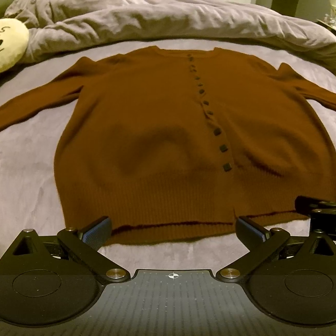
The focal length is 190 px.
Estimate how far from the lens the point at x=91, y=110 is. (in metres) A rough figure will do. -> 0.31
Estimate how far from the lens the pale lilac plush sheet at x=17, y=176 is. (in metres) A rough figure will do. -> 0.25
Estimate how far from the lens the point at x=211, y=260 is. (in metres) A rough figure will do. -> 0.20
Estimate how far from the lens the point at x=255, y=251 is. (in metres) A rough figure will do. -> 0.07
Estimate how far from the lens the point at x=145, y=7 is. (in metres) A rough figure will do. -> 0.50
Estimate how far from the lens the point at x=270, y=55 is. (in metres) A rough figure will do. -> 0.52
